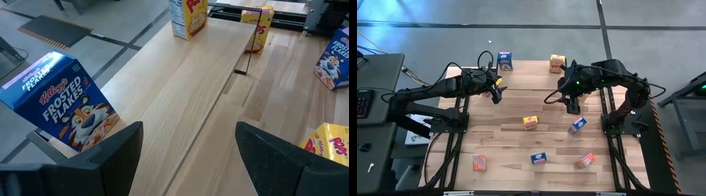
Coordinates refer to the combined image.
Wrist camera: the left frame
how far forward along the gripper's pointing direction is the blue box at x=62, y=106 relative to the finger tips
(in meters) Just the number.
0.08

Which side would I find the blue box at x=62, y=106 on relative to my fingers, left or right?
left

